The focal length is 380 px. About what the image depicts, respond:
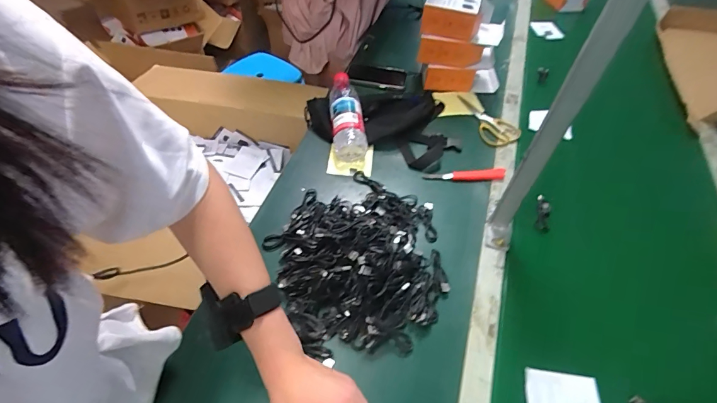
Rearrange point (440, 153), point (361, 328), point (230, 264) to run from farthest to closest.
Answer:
point (440, 153) > point (361, 328) > point (230, 264)

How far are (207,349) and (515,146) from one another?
0.704 m

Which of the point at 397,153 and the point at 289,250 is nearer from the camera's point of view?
the point at 289,250

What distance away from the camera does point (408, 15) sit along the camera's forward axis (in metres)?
1.172

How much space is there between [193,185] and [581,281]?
40.03 inches

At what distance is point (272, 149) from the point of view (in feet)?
3.302

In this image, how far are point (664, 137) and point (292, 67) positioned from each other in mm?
1220

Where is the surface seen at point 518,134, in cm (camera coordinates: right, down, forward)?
(35.7, -15.0, 85.1)

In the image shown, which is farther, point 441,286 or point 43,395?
point 441,286

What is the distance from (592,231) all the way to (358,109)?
686 millimetres

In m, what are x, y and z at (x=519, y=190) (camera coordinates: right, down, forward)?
(0.267, -0.018, 0.632)

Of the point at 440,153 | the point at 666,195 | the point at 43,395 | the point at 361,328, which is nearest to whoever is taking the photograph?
the point at 43,395

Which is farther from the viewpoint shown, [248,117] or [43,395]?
[248,117]

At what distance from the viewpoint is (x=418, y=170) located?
76.6cm

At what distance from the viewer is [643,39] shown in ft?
3.743

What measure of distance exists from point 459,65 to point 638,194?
20.82 inches

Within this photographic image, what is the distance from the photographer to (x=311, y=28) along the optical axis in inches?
40.36

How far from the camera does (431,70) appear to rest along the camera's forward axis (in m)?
0.900

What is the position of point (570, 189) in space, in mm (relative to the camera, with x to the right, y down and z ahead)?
(546, -30, 979)

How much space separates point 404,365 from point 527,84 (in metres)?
0.823

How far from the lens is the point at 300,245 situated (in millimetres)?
606

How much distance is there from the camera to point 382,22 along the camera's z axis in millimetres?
1238

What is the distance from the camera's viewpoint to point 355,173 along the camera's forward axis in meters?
0.746
